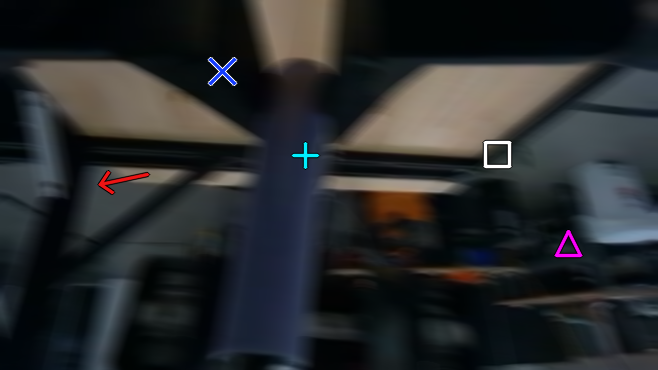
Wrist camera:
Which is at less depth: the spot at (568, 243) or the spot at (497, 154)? the spot at (497, 154)
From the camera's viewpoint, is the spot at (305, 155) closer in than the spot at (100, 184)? yes
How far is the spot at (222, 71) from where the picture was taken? around 0.07 metres
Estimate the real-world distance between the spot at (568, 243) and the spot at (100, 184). around 4.48 metres
